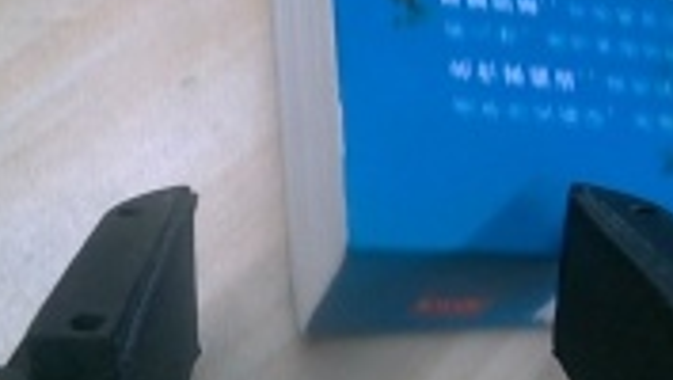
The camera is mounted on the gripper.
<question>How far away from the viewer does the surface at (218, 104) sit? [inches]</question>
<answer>5.6</answer>
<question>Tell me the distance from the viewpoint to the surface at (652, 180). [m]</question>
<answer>0.102</answer>
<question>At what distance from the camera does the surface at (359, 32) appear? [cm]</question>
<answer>9.8</answer>
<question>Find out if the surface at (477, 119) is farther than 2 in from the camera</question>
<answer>yes</answer>
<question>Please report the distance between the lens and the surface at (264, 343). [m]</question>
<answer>0.128</answer>
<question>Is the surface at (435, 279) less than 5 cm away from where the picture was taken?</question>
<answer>no</answer>
